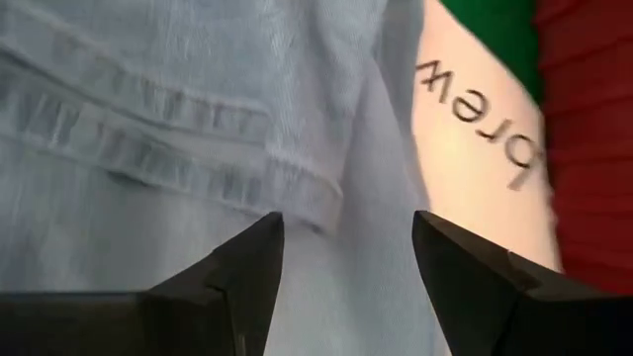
Q1. Does the tote @ (x=475, y=129) lie on the left-hand or right-hand side of the gripper?
A1. Right.

Q2. How much approach distance remains between the fingertips and the tote @ (x=475, y=129)? Roughly is fine.
A2. 0.10 m from the fingertips.

Q3. In the image seen by the wrist camera, must the arm shift upward or downward to aim at the tote @ (x=475, y=129)?
A3. Go up to aim at the tote @ (x=475, y=129).

